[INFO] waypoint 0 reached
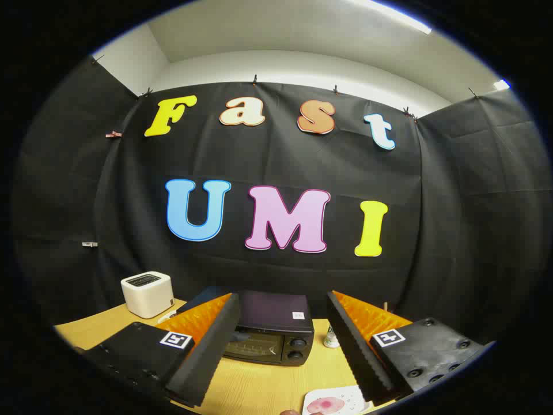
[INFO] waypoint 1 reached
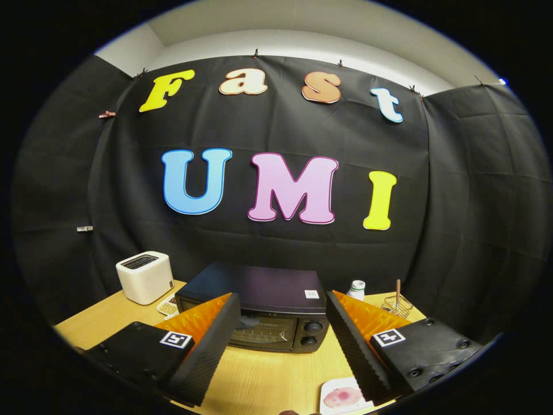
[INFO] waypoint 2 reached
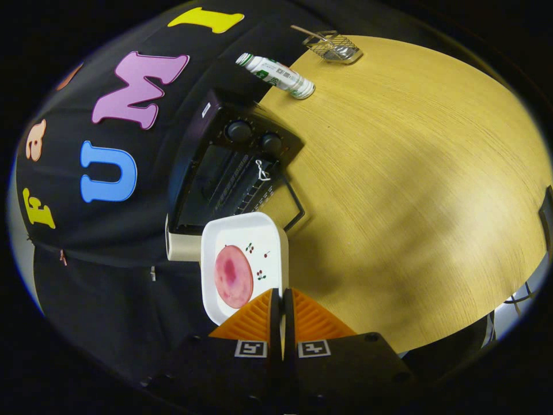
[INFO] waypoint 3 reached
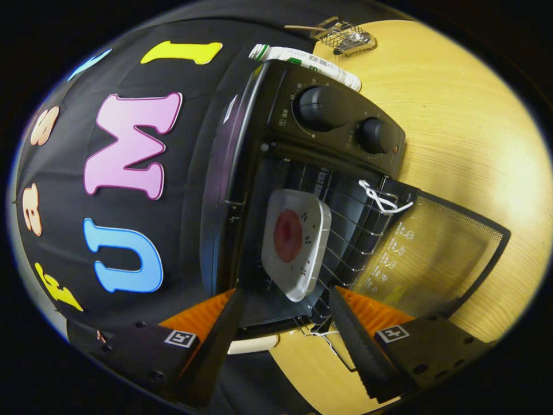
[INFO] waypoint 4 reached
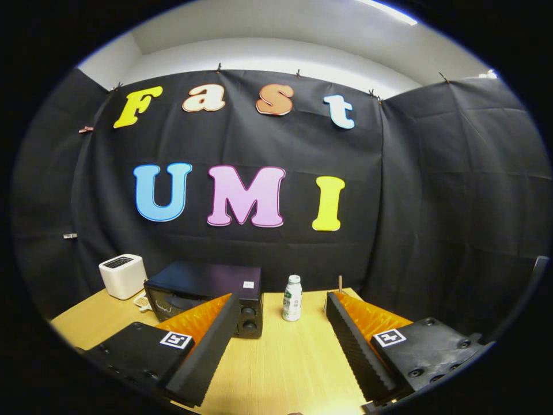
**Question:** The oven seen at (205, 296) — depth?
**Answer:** 38.8 centimetres

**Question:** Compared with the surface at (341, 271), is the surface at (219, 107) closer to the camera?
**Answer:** yep

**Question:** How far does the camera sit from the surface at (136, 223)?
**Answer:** 79.8 centimetres

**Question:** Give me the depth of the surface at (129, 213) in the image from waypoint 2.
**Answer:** 71.2 centimetres

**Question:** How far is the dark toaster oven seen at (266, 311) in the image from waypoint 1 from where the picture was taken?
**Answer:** 30.0 centimetres

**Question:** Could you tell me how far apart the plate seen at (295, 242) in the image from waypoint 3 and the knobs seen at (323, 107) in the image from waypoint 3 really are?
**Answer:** 18.8 centimetres

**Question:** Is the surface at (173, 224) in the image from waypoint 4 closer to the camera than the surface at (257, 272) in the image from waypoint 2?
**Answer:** nope

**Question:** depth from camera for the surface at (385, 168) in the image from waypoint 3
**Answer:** 16.3 centimetres

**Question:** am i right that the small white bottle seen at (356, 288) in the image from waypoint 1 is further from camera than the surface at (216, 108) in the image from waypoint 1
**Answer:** nope

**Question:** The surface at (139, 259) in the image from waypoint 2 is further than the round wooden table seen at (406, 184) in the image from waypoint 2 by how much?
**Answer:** 65.6 centimetres

